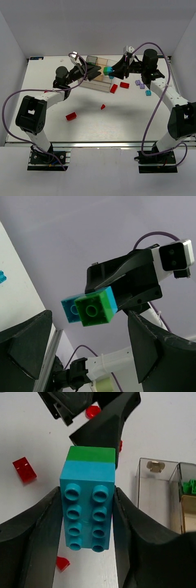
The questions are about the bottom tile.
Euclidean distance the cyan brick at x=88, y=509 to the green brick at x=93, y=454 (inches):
1.4
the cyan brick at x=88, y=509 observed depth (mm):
141
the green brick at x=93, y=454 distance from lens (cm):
14.2
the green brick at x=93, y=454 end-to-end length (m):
0.031
